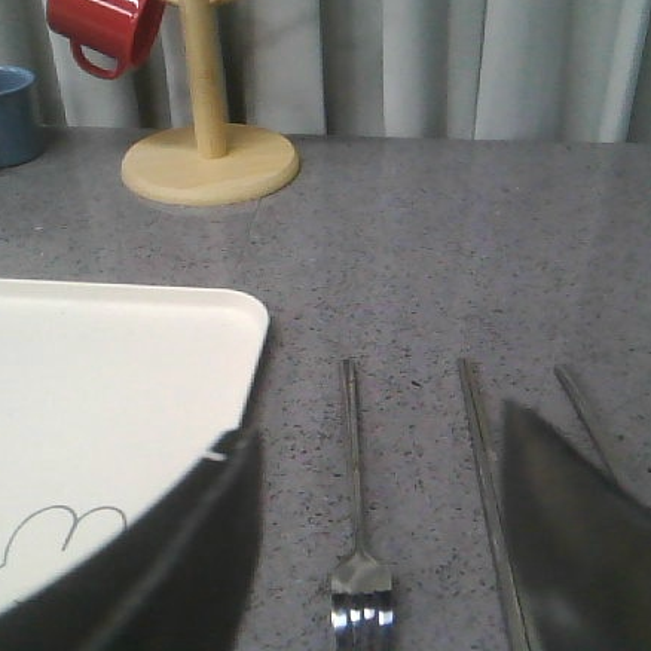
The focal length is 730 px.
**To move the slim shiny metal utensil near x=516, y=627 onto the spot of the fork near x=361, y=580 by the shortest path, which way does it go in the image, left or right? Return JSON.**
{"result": "left"}

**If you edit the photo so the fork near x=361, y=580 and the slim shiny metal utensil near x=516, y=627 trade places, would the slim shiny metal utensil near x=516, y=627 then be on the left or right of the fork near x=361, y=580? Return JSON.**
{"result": "left"}

